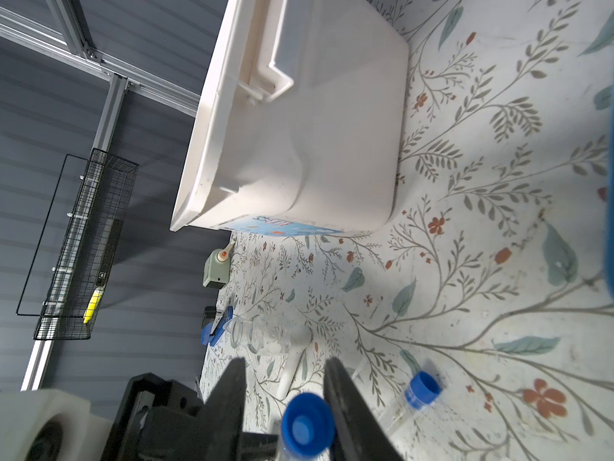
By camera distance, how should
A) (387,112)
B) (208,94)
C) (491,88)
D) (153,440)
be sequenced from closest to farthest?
(153,440)
(491,88)
(387,112)
(208,94)

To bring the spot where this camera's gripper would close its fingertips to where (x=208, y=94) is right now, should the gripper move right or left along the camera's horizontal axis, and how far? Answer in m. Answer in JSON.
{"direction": "left", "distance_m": 0.159}

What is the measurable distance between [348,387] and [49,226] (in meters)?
0.793

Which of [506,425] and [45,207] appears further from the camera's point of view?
[45,207]

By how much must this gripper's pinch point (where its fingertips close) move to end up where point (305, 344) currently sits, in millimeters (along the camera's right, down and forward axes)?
(6, 76, 209)

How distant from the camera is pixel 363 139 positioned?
0.712 ft

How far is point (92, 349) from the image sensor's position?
611 mm

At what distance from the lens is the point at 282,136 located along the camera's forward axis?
16.9 centimetres

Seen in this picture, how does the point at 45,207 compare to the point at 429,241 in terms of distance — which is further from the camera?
the point at 45,207

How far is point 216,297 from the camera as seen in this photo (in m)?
0.770

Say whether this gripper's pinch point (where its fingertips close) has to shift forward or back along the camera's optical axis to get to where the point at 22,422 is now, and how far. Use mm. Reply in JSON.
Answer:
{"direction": "back", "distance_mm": 17}

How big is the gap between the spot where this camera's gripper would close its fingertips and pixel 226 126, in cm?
11.5

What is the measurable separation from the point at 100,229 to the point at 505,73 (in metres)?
0.796

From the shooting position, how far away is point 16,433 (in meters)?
0.076

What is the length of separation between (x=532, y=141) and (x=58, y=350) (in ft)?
2.946

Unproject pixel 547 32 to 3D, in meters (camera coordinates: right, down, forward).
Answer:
(0.147, -0.114, 0.170)

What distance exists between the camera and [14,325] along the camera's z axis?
1.737 ft

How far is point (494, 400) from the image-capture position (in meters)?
0.155

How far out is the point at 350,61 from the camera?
0.210 meters

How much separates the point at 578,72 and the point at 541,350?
141mm

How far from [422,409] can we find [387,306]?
0.069 m

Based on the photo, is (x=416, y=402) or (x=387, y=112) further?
(x=387, y=112)

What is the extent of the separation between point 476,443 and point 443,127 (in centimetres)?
20.0

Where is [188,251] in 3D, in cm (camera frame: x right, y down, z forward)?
(-35.0, 5.7, 73.4)

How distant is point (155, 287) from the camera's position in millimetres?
687

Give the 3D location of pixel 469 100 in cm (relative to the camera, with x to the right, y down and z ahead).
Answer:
(12.1, -9.2, 20.4)

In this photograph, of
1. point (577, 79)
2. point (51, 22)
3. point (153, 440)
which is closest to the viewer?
point (153, 440)
